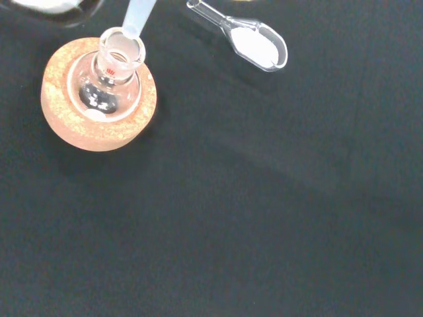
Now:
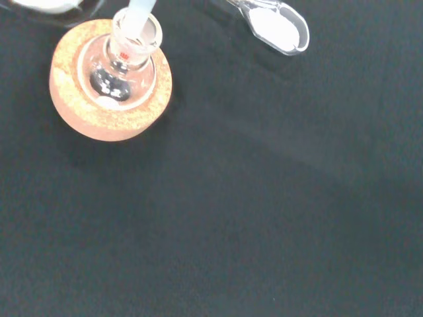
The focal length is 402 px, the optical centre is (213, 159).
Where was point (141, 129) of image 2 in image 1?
[127, 139]
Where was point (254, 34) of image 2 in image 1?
[236, 52]
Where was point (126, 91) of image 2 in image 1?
[113, 104]
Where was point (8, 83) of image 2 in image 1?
[1, 96]
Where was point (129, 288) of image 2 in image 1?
[114, 291]
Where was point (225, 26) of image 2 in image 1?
[208, 44]
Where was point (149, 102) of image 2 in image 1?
[134, 115]
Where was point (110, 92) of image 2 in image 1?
[97, 105]
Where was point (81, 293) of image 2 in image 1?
[68, 296]
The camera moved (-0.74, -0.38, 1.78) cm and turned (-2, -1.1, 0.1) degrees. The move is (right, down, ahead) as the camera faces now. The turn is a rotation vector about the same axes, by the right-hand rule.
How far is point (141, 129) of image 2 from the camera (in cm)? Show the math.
Match in image 1: (127, 139)
Lens distortion: small
Without the rotation = (127, 139) rotated by (2, 1.1, -0.1) degrees = (135, 125)
Parallax in x = 135 - 141 = -6 px, too small to triangulate
Depth ≈ 27.3 cm
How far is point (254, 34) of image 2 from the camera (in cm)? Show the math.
Match in image 1: (236, 52)
Lens distortion: small
Without the rotation = (236, 52) rotated by (2, 1.1, -0.1) degrees = (244, 37)
Parallax in x = 244 - 254 = -10 px
Pixels from centre = 244 - 213 = 31 px
Depth = (focal length × move right - pixels from centre × move ahead) / parallax = (402 × (-0.74) - 31 × 1.78) / (-10) = (-297.48 - 55.18) / (-10) = -352.66 / (-10) = 35.3 cm
